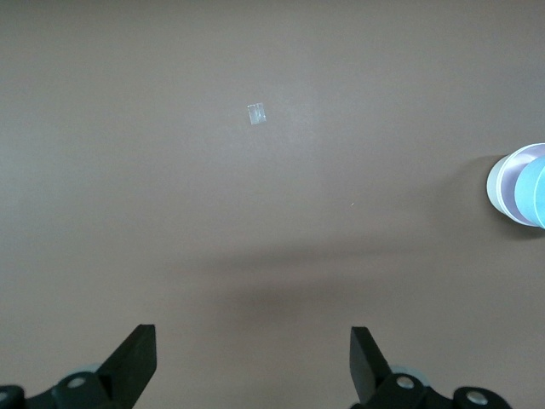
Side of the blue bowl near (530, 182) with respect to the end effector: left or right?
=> right
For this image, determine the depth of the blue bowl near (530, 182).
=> 43.2 centimetres
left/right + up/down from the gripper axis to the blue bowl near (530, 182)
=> right: 34.8 centimetres; up: 7.2 centimetres
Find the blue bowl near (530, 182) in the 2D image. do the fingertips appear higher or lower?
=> lower
